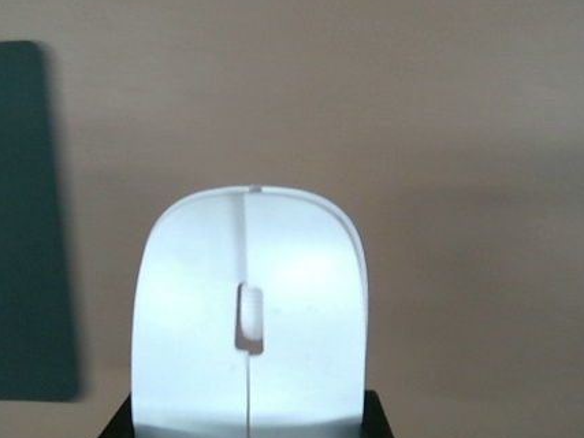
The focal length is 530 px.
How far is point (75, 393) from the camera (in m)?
0.316
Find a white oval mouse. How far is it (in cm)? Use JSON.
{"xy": [249, 312], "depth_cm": 13.2}
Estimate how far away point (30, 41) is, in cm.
27.7
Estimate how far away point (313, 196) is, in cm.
13.1
